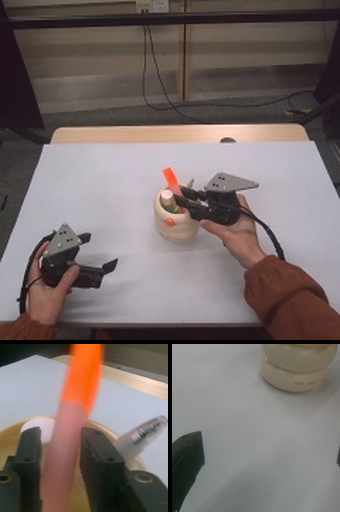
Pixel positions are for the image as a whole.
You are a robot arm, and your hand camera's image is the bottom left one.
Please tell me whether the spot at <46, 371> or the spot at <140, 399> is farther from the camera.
the spot at <46, 371>
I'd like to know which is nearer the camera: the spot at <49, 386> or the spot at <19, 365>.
the spot at <49, 386>
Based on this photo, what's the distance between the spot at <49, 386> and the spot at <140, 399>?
around 15.6 cm
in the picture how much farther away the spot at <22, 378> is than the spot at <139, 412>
around 9.3 cm
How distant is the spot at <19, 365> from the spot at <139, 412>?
around 29.9 cm
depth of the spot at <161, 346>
around 144.7 cm
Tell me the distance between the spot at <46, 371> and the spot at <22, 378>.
around 5.5 cm
